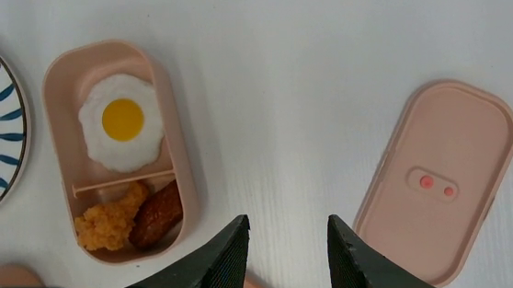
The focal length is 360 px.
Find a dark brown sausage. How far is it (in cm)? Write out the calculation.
Position in the image: (158, 215)
Edges: (130, 242), (180, 194)
Size in pixels = √((180 − 130)² + (242 − 194)²) = 69 px
Actual size ≈ 6.3 cm
Distance = focal length × actual size / size in pixels = 360 × 6.3 / 69 = 32.9 cm
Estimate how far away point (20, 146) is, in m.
0.344
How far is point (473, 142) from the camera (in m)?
0.317
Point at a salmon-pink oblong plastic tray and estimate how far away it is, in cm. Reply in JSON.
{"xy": [69, 75], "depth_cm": 32.2}
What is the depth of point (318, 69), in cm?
33.0
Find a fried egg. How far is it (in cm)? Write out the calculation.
Position in the image: (122, 122)
Edges: (109, 76), (133, 170)
Size in pixels = √((133 − 109)² + (170 − 76)²) = 97 px
Actual size ≈ 9.2 cm
Distance = focal length × actual size / size in pixels = 360 × 9.2 / 97 = 34.1 cm
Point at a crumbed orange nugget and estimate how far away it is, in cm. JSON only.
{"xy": [106, 224], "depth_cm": 28.8}
